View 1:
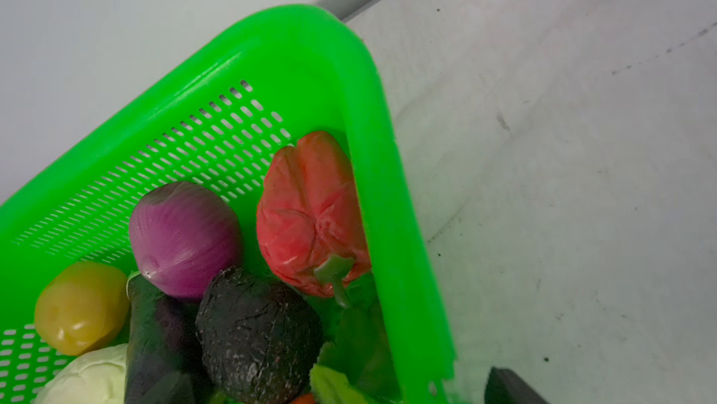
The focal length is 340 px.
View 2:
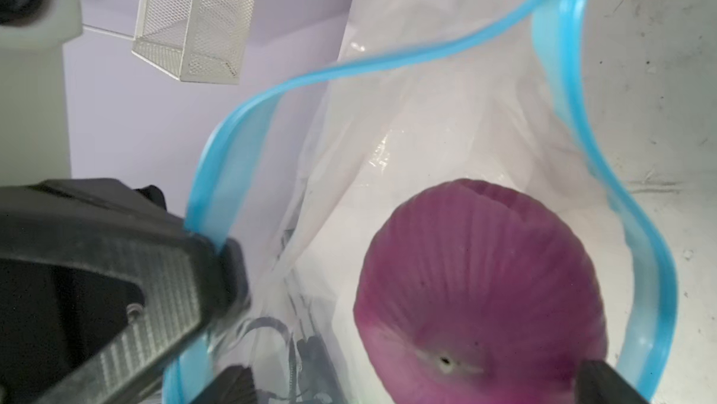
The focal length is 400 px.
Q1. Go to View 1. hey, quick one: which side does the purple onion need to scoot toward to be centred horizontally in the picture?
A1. right

